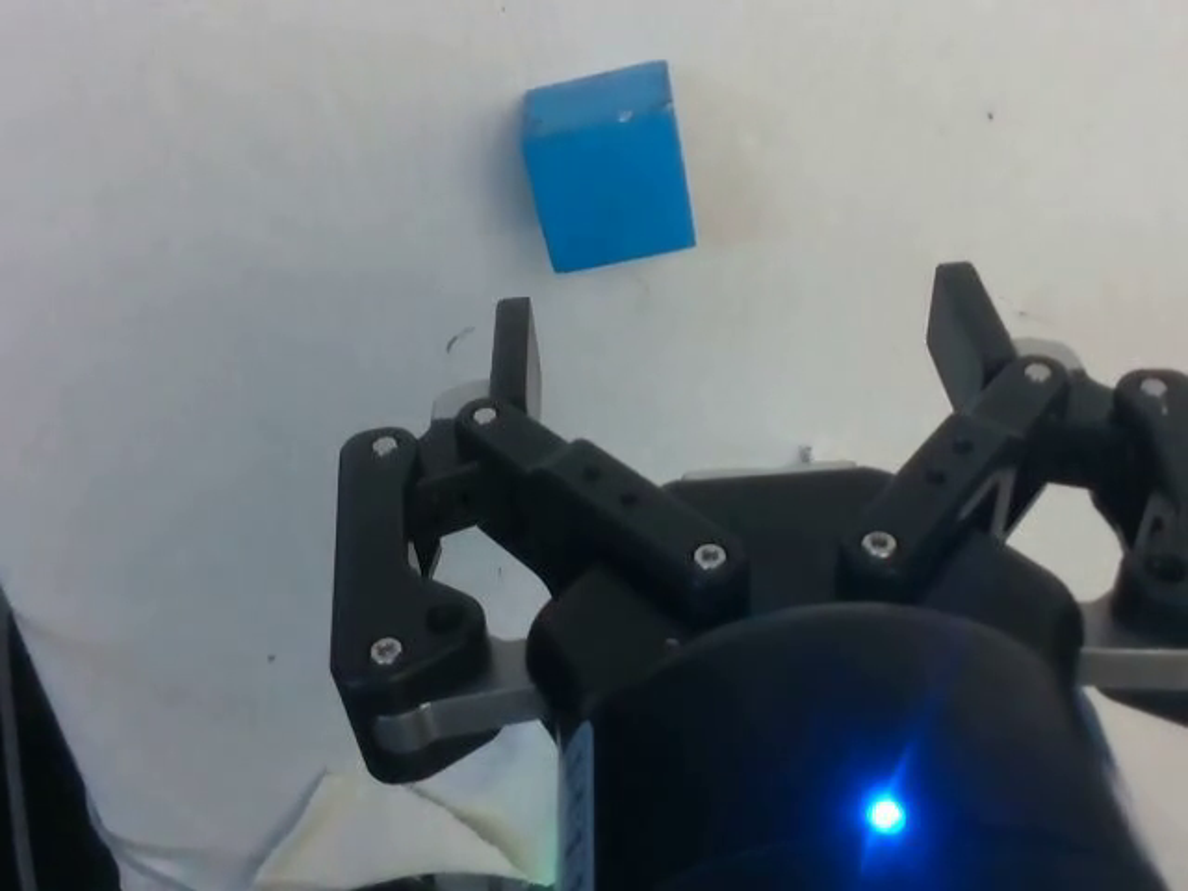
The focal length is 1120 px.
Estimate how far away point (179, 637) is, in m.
0.564
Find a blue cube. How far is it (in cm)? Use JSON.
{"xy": [607, 166], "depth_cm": 36.2}
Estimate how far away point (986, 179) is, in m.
0.418
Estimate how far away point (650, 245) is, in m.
0.378
